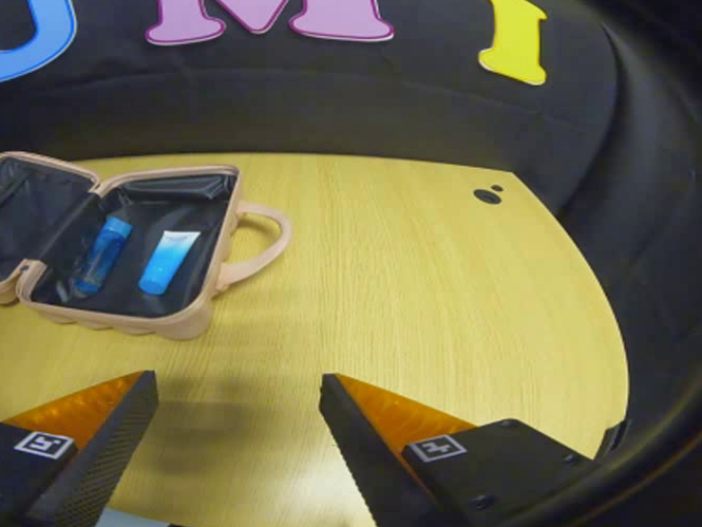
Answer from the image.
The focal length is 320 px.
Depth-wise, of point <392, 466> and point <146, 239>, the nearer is point <392, 466>.
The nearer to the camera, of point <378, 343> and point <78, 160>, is point <378, 343>.
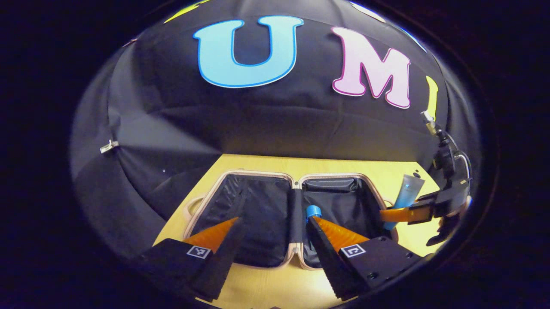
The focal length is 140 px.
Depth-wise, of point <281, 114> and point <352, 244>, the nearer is point <352, 244>.
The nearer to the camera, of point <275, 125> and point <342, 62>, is point <342, 62>.
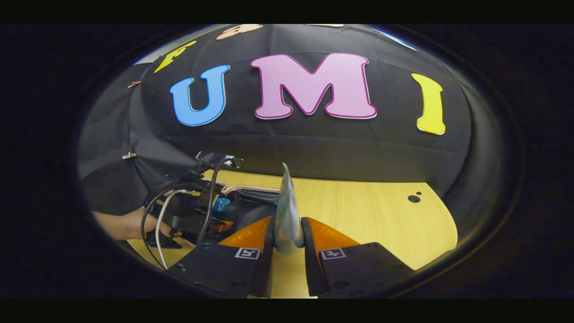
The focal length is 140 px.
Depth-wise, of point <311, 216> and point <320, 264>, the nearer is point <320, 264>.
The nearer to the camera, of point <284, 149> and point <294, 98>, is point <294, 98>.
